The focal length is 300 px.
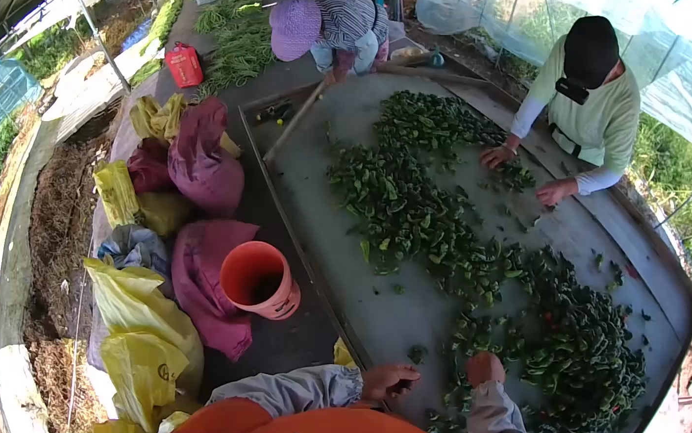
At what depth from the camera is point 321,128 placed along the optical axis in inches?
46.79

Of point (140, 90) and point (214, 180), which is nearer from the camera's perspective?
point (214, 180)

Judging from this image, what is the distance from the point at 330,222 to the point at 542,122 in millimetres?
1062

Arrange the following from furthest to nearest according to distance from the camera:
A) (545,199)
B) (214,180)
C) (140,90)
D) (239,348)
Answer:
(140,90) → (214,180) → (239,348) → (545,199)

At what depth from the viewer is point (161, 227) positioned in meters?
1.50

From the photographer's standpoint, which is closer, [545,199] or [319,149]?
[545,199]

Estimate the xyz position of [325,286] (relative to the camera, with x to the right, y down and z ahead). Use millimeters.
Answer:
(-56, 192, 812)

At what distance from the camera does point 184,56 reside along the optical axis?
2.30 m

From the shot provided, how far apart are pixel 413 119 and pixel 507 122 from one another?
1.522 ft

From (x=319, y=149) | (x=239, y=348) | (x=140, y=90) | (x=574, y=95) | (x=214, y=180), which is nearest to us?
(x=574, y=95)

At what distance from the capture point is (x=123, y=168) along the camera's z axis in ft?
4.64

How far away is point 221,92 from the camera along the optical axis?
2.40m

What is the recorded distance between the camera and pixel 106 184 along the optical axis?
143.8 centimetres

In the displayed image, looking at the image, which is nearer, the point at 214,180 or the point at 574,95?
the point at 574,95

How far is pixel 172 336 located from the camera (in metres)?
1.03

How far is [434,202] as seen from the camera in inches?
36.83

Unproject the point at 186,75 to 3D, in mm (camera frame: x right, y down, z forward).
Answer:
(-1616, -1359, 2451)

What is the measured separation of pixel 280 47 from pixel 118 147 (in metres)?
2.41

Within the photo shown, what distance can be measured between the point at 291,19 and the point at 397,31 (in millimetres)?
2284

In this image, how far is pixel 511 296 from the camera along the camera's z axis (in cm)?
74.5

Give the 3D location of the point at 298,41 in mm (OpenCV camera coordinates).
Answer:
(-224, -785, 1187)

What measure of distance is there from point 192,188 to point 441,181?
51.83 inches

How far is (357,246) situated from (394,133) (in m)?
0.51
